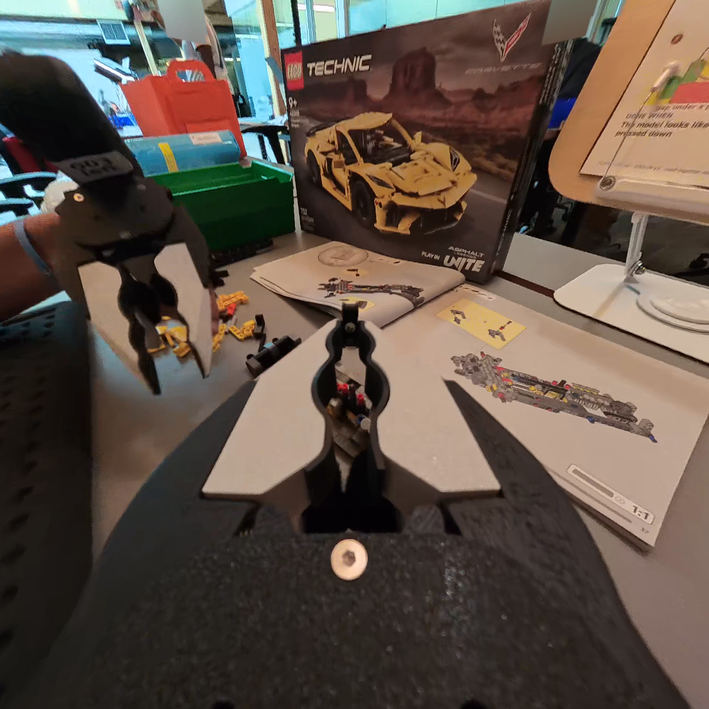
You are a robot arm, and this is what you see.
**Question:** At what distance from the camera does the surface at column 197, row 504 appear (centimetres)? Return JSON.
**Answer:** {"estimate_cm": 6.2}

**Question:** Compute the depth of the surface at column 614, row 397 in camera coordinates. (Unit: centimetres) Return JSON.
**Answer:** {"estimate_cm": 25.5}

**Question:** Distance from the surface at column 586, row 310 to the surface at column 209, row 353 (centimetres)? Return JSON.
**Answer:** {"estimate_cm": 40.5}

**Question:** Can you tell how far the surface at column 586, row 310 is from the camera (centimetres)? Return JSON.
**Answer:** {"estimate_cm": 35.1}

